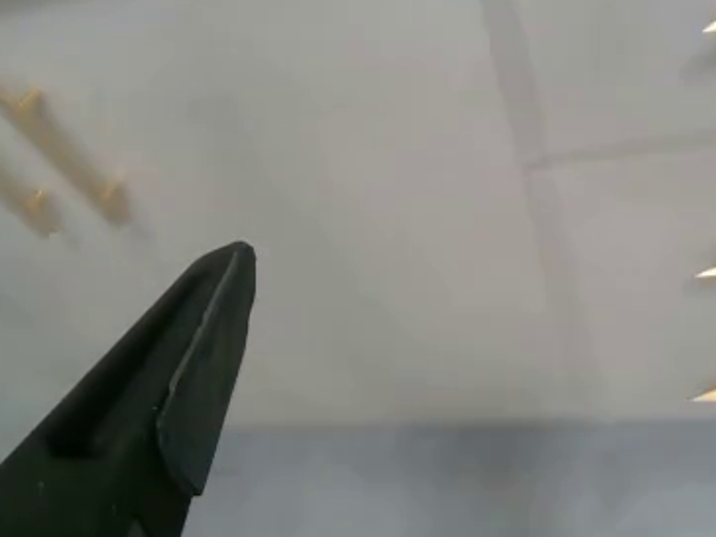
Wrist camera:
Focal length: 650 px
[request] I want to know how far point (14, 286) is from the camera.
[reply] 65.5 cm
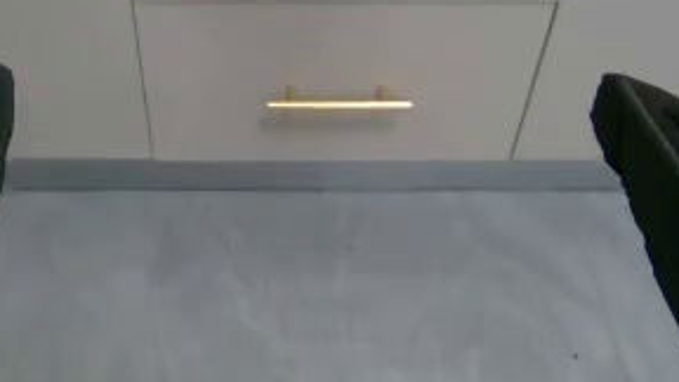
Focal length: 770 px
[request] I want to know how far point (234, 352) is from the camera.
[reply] 78.4 cm
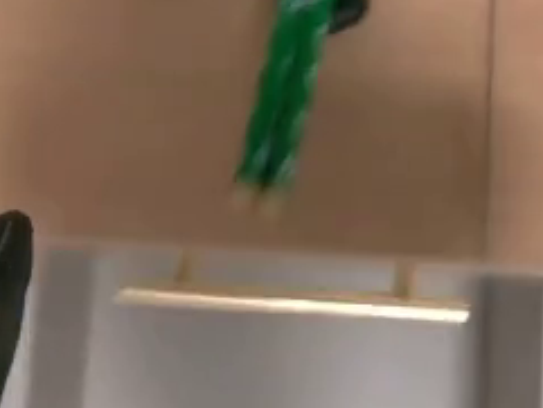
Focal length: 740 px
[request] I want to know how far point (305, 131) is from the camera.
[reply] 19.7 cm
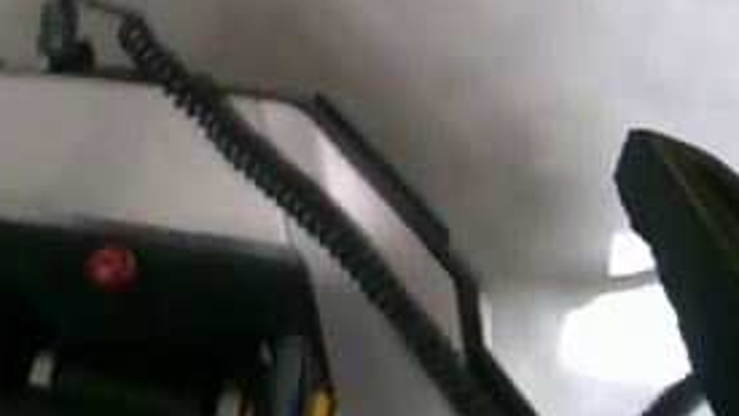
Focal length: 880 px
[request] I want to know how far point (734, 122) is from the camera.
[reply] 72.3 cm
